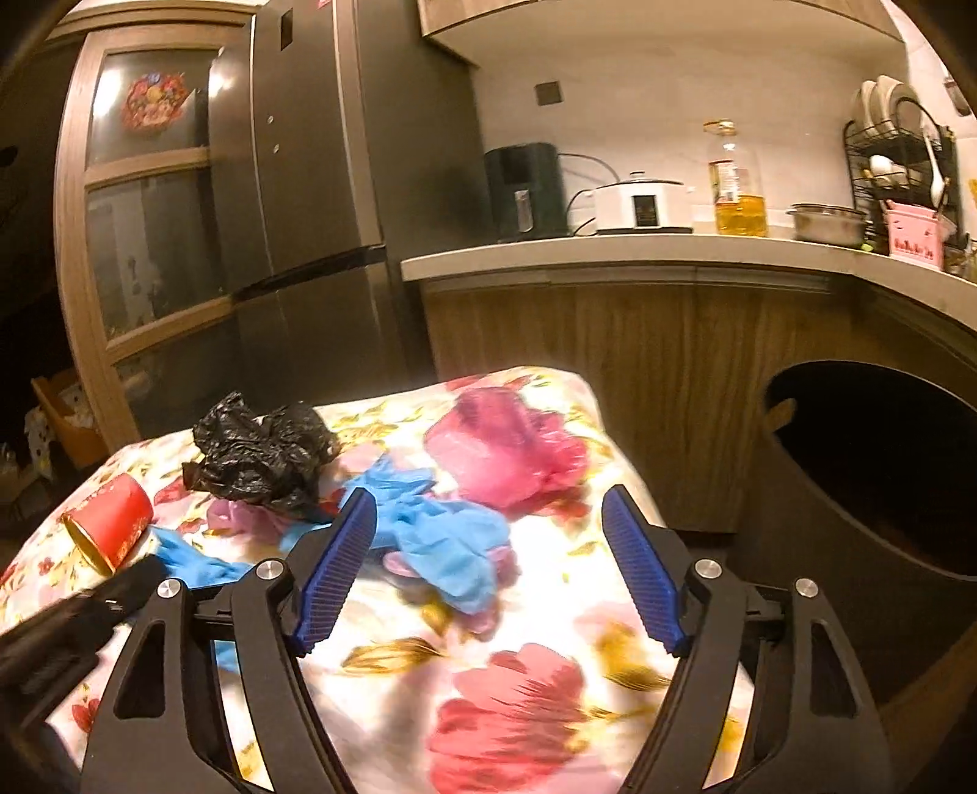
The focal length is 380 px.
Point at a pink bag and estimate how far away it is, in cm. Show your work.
Pixel: (507, 453)
Edges: (460, 395), (542, 494)
Apparent span = √((542 - 460)² + (494 - 395)²) = 129 px
Physical span ≈ 8.7 cm
Distance from the camera = focal length · physical span / apparent span = 380 · 8.7 / 129 = 25.6 cm
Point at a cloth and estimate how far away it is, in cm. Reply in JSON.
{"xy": [446, 541], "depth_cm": 15.9}
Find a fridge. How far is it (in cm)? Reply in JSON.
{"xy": [347, 169], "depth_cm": 67.0}
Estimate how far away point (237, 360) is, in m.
1.22
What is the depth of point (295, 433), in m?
0.23
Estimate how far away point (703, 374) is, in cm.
67.7
